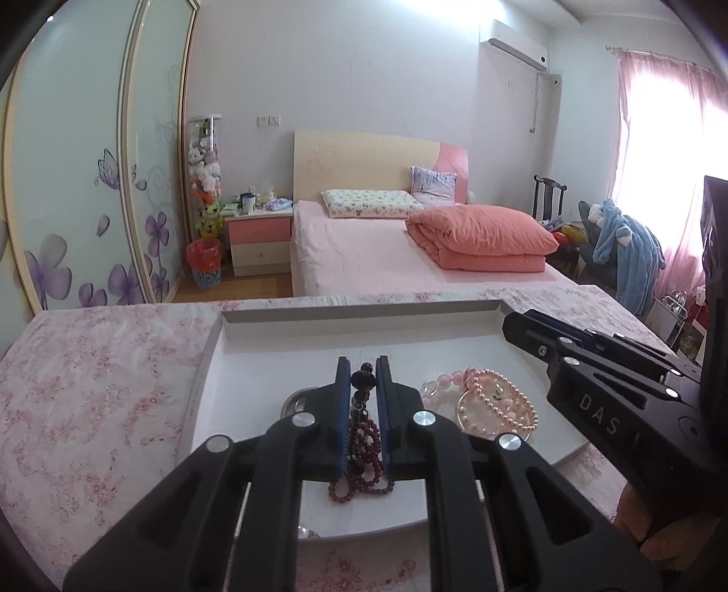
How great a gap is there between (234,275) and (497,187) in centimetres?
253.1

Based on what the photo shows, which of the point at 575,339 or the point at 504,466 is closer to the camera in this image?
the point at 504,466

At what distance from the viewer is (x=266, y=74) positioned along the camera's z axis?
57.73 inches

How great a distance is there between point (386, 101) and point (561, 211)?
192.7cm

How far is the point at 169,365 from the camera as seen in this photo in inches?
8.62

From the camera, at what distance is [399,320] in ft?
0.96

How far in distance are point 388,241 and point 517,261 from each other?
0.66 meters

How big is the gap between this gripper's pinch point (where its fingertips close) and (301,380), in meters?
0.12

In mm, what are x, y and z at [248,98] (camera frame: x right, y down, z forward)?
(-833, -1450, 1529)

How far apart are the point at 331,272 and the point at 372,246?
0.34 metres

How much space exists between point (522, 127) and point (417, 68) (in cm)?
128.7

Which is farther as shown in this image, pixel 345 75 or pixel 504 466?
pixel 345 75

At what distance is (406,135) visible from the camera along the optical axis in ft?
6.50

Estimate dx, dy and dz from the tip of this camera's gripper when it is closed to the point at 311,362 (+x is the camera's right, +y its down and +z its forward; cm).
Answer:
(-4.7, 2.5, 11.9)

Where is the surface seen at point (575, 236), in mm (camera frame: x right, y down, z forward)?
(1682, -486, 1710)

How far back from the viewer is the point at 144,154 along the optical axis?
1.04 meters

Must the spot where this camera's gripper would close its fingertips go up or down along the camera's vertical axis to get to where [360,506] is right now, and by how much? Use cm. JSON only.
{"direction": "down", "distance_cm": 9.5}

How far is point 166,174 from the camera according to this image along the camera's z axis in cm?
138.1

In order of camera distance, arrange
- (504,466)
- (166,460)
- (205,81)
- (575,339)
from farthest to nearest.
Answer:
(205,81), (166,460), (575,339), (504,466)

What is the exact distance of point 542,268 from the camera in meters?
1.26

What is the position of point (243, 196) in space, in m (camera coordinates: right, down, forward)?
(-0.848, -0.713, 1.761)

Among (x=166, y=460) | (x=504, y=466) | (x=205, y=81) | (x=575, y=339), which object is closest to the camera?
(x=504, y=466)

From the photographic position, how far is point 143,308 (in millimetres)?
287

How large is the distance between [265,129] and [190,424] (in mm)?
2115

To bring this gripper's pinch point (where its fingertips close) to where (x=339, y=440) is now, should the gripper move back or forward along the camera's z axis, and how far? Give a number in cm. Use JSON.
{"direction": "back", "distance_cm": 5.8}

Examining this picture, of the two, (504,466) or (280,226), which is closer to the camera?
(504,466)

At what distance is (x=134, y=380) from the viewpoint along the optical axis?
0.631 ft
